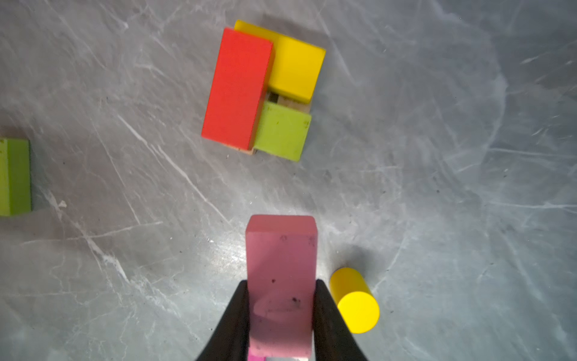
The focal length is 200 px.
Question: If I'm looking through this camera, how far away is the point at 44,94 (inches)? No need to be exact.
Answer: ~7 inches.

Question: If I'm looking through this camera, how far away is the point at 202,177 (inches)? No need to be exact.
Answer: ~7 inches.

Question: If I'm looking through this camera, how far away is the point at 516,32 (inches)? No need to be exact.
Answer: ~6 inches.

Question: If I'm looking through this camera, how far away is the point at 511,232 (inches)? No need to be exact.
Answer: ~6 inches.

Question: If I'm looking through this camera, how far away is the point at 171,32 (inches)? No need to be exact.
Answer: ~6 inches.

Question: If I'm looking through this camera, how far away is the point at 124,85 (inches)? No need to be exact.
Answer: ~7 inches.

